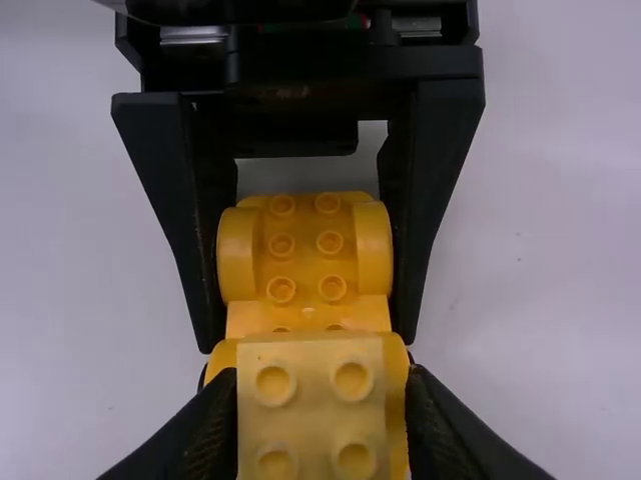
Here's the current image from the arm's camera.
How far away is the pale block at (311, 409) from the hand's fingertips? about 0.5in
